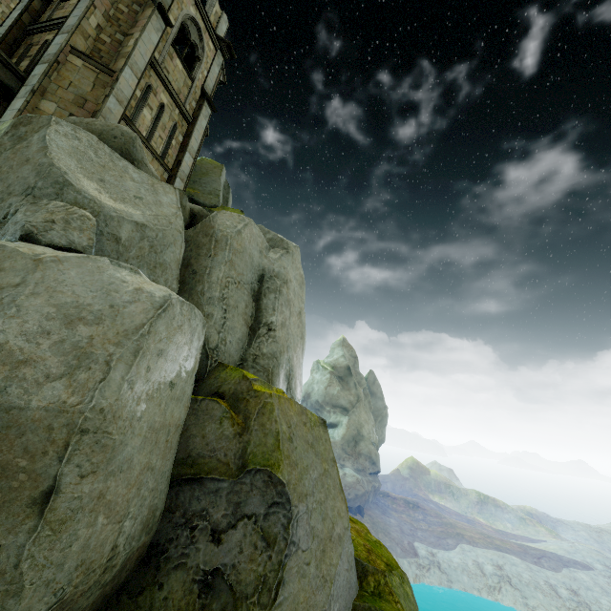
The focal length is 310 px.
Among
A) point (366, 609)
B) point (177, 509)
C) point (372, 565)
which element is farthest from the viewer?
point (372, 565)

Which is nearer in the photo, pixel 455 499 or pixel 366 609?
pixel 366 609

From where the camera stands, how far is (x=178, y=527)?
6.40 metres

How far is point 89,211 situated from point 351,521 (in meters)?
13.3

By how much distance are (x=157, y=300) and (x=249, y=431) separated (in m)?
4.26

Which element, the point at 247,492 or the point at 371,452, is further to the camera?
the point at 371,452

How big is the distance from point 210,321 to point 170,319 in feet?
17.1

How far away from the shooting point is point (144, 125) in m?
13.7

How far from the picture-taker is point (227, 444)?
7422 millimetres

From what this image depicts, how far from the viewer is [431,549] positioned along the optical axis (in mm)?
40344

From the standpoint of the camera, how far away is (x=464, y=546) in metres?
41.0

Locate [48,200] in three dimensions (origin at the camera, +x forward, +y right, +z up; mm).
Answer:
(6602, -5560, 2280)

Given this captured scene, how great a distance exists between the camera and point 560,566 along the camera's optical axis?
39531 millimetres

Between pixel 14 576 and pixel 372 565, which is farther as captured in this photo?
pixel 372 565

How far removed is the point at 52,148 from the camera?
7.14 metres

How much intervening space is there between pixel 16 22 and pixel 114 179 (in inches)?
467

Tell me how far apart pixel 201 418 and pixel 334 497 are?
4.42 meters

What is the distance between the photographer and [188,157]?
15977 mm

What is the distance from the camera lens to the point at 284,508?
6.98 m

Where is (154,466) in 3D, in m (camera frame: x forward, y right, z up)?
(5.50, -2.73, -2.90)

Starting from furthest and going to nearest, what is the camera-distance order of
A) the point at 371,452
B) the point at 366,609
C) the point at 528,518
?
1. the point at 528,518
2. the point at 371,452
3. the point at 366,609

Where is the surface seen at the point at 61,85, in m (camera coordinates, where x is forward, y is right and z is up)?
(10.92, -8.72, 7.87)

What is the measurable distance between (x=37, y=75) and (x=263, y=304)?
438 inches
